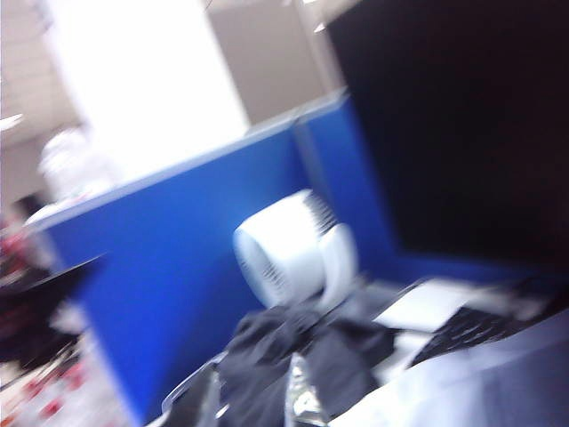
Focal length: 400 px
Distance, the spot at (270,221) to the spot at (200,361)? Measure in centimetres. A rough figure will do.
Approx. 31 cm.
Can you see the gray clothes?
Yes.
What is the true 3D distance from the spot at (356,62) to the spot at (168,218)? Measure in centimetres. A rough figure will do.
Approx. 44 cm.
